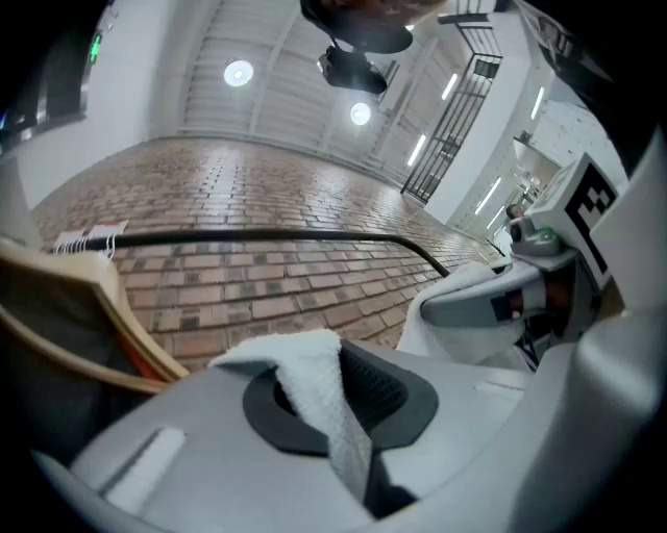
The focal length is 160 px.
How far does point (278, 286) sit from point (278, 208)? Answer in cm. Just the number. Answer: 52.5
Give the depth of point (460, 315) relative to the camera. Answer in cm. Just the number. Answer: 9.6
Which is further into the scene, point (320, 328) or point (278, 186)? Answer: point (278, 186)
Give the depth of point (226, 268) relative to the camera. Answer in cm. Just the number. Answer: 39.9
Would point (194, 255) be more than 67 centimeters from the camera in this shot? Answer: No.
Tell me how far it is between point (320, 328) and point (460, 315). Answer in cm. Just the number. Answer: 33.2
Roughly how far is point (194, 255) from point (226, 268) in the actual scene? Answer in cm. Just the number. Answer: 12.0
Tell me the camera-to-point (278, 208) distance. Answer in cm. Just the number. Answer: 78.0
